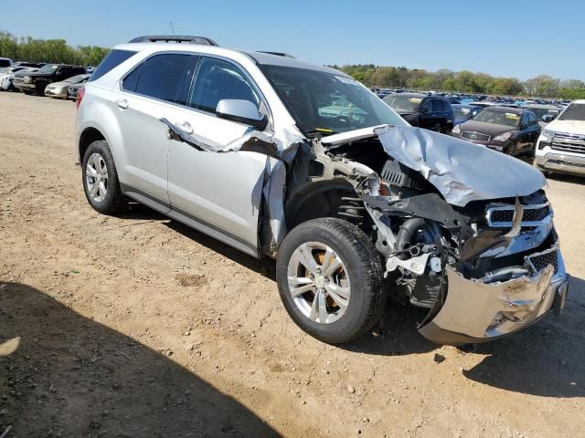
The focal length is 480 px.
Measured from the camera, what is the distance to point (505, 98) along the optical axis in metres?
64.1

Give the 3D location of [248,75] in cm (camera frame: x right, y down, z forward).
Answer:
(-35, -115, 386)

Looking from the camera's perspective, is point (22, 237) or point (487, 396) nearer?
point (487, 396)

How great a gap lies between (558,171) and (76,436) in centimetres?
1098

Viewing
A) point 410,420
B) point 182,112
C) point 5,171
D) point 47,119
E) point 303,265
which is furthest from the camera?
point 47,119

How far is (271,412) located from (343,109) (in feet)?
8.33

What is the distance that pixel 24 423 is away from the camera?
7.53 ft

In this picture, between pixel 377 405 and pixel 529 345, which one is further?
pixel 529 345

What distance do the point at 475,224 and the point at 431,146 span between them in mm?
590

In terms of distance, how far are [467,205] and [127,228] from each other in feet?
11.5

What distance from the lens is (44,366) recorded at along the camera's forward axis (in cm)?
273

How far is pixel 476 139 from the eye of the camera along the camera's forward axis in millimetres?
13133

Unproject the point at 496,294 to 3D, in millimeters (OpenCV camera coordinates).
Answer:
(1098, 405, 2600)

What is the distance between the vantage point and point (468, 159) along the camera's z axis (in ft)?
10.00

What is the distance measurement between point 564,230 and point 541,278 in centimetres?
441

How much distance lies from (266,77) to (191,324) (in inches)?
77.7

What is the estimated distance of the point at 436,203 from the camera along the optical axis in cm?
287

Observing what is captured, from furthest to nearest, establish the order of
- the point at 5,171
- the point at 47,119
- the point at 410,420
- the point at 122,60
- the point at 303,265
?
the point at 47,119 → the point at 5,171 → the point at 122,60 → the point at 303,265 → the point at 410,420

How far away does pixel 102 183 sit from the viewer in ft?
17.1

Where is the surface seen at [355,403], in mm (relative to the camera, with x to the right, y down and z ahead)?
(363, 1072, 2801)

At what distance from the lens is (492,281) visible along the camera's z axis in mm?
2697

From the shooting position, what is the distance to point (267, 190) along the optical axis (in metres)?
3.48

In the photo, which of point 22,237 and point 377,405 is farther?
point 22,237
